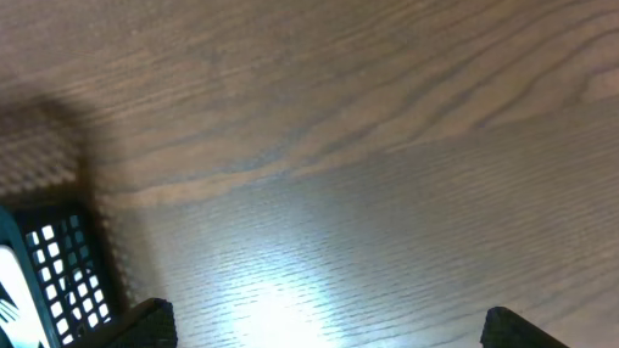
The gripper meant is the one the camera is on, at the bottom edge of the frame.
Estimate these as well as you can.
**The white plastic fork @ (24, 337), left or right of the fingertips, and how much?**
0.25m left

